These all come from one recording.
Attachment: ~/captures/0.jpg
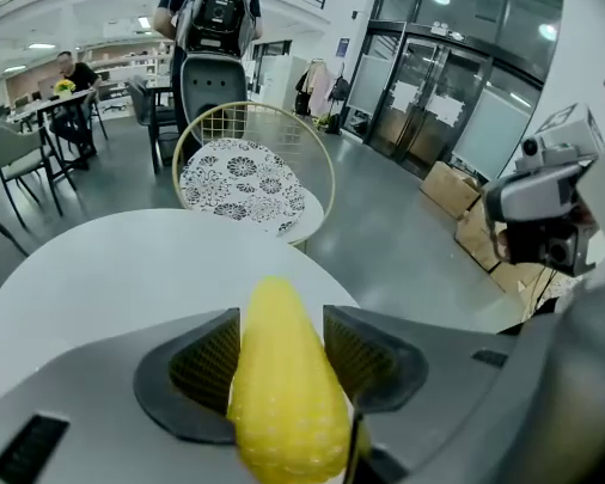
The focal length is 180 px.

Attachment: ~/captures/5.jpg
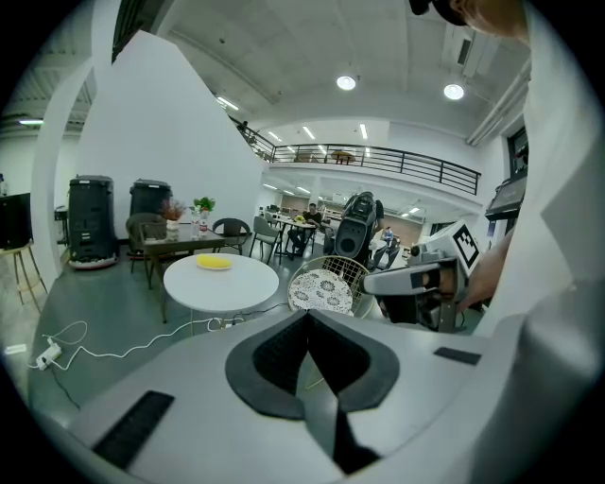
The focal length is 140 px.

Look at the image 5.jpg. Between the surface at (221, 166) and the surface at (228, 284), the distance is 309cm.
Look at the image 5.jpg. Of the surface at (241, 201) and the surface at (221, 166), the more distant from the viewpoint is the surface at (241, 201).
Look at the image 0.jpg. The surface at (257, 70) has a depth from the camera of 369cm.
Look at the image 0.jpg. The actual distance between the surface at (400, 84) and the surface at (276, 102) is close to 303cm.
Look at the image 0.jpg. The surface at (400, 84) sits 293cm from the camera.
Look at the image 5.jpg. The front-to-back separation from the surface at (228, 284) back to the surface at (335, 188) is 436cm.
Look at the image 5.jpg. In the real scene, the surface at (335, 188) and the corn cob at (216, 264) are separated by 494cm, point to point.
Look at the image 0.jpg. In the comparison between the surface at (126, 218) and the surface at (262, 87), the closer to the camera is the surface at (126, 218).
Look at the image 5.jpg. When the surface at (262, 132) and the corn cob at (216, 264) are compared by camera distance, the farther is the surface at (262, 132).
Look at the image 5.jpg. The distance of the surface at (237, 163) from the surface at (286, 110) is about 330cm.
